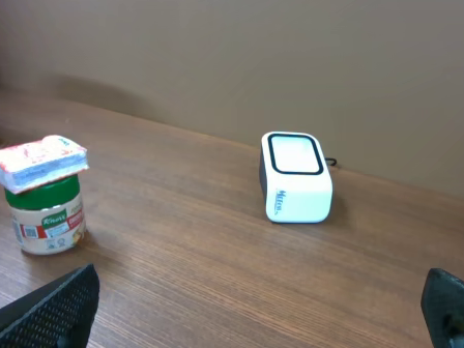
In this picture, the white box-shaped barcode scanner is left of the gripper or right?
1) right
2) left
1)
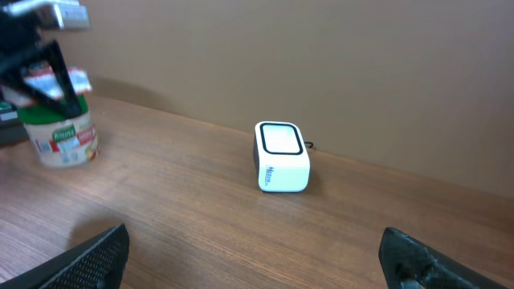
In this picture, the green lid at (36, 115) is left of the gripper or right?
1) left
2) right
1)
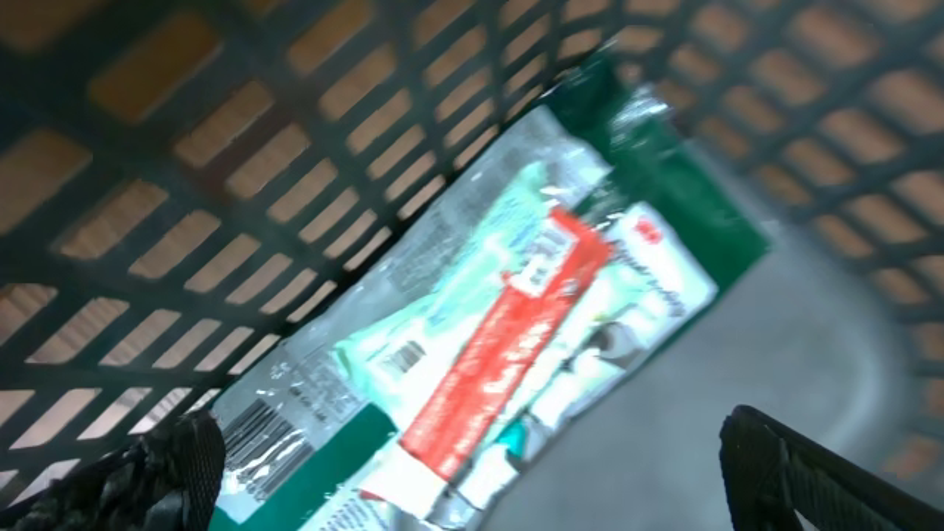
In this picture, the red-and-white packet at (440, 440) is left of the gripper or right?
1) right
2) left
2)
